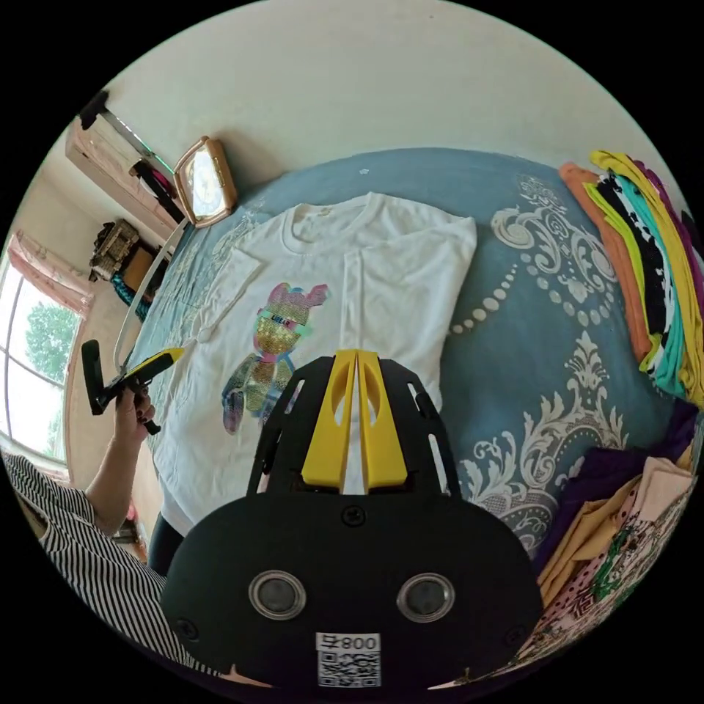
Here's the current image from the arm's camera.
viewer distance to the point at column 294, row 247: 35 centimetres
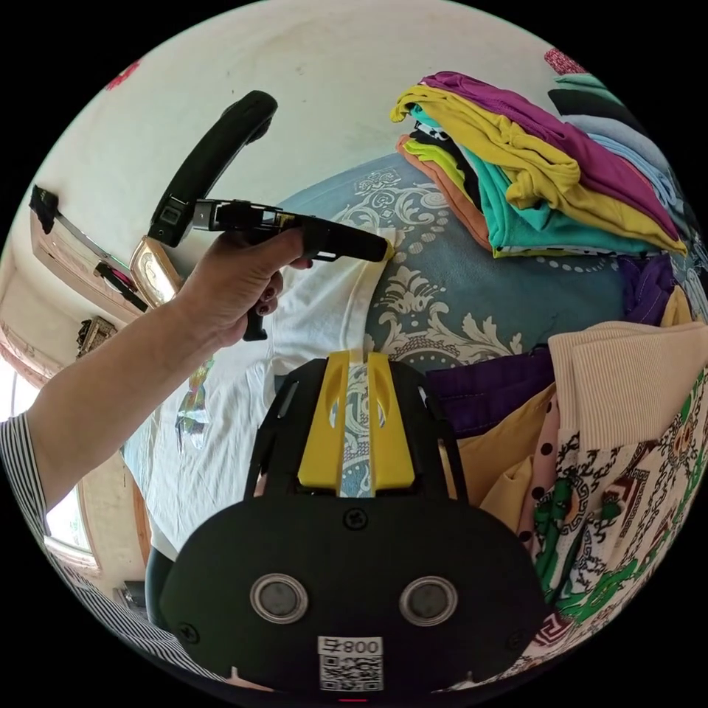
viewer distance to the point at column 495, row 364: 13 centimetres
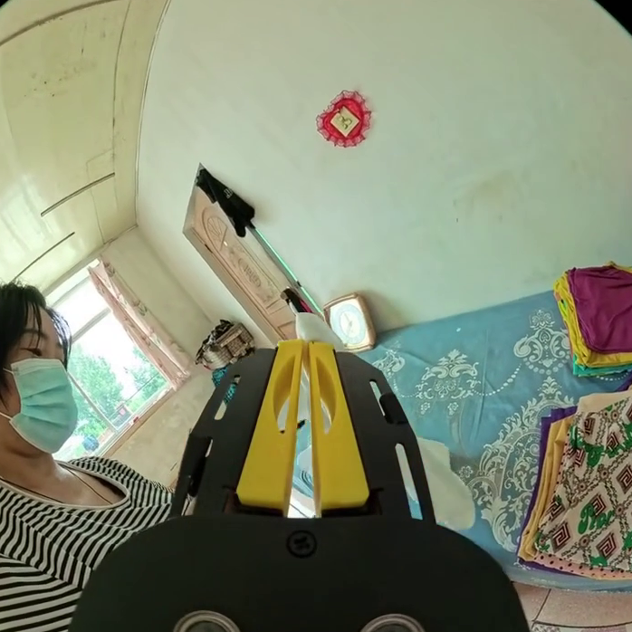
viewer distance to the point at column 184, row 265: 294 centimetres
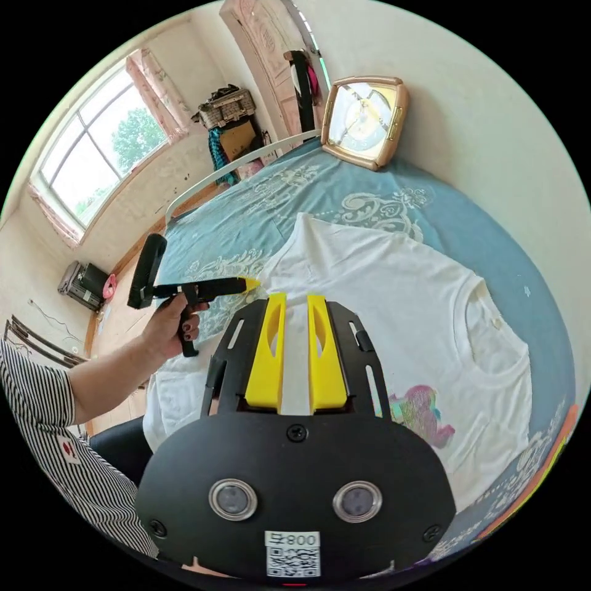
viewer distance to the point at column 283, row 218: 43 centimetres
